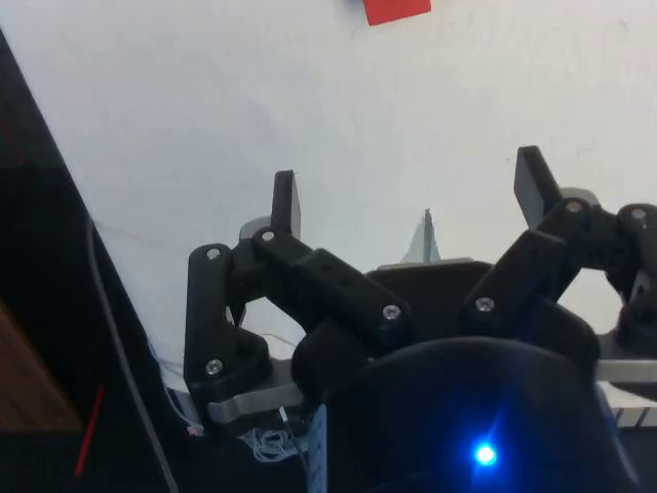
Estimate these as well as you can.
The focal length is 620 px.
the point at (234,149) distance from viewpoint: 64.1 centimetres
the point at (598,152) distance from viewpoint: 64.0 centimetres
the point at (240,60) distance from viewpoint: 56.8 centimetres
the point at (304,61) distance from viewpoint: 56.8 centimetres
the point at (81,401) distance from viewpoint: 118.4 centimetres
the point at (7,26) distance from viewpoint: 54.9 centimetres
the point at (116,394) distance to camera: 122.6 centimetres
